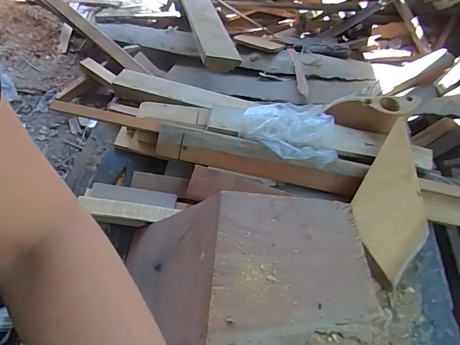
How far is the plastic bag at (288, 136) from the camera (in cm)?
62.1
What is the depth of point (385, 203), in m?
0.582
